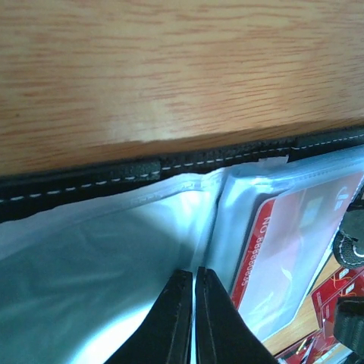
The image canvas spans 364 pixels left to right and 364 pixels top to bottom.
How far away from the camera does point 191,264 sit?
87 millimetres

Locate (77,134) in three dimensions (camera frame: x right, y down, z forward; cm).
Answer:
(-2.0, -0.9, 5.7)

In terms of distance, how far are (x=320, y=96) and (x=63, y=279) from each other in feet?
0.275

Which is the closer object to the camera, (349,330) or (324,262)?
(349,330)

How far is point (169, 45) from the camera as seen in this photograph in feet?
0.184

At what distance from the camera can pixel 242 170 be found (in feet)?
0.249

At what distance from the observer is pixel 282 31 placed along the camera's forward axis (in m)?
0.066

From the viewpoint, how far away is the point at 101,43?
0.165 ft

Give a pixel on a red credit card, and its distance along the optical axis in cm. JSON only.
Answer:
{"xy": [293, 243], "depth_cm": 9.9}

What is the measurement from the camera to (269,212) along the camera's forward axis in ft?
0.262

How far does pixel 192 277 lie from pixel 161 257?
11 mm

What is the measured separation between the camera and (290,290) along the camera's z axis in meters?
0.122

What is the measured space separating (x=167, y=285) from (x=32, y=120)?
0.051 metres

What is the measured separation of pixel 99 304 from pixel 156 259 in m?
0.019

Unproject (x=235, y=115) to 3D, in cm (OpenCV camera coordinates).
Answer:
(1.3, -1.6, 7.3)

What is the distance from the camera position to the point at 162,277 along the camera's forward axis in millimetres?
85

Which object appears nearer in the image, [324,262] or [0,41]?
[0,41]

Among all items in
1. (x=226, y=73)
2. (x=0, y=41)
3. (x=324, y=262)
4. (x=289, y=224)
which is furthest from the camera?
(x=324, y=262)
